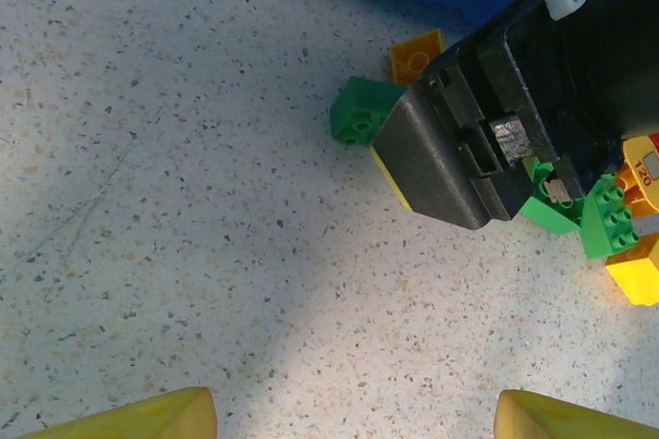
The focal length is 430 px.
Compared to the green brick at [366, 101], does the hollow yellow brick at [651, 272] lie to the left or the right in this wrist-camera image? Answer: right
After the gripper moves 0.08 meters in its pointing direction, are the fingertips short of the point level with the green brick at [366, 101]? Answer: yes
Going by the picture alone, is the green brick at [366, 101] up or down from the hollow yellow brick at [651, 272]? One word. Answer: up
